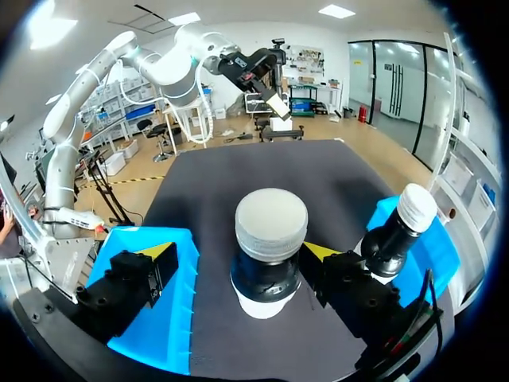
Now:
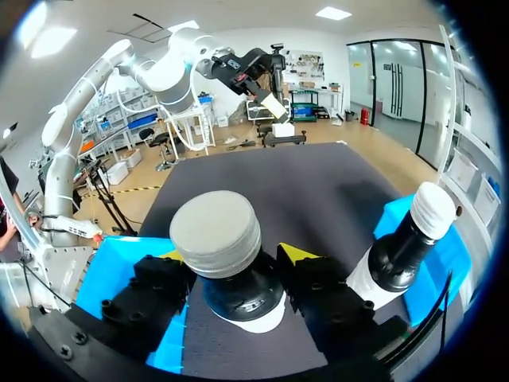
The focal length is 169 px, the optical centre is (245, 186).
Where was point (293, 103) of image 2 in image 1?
[292, 97]
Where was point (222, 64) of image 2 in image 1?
[229, 62]
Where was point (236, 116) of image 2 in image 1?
[234, 109]
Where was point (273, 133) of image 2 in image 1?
[270, 127]
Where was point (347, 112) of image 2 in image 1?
[345, 109]
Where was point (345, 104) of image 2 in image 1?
[344, 101]
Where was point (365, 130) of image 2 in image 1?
[362, 127]
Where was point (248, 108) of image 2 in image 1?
[246, 101]
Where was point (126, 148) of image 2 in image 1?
[123, 139]
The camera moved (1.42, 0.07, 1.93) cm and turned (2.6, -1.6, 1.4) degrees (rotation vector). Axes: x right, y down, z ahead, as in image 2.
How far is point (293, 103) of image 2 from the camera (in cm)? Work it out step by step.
In image 1: (292, 97)
Lens distortion: too large to triangulate
Estimated depth ~ 358.2 cm
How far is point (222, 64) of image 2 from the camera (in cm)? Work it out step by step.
In image 1: (229, 62)
Lens distortion: too large to triangulate
Estimated depth ~ 27.1 cm
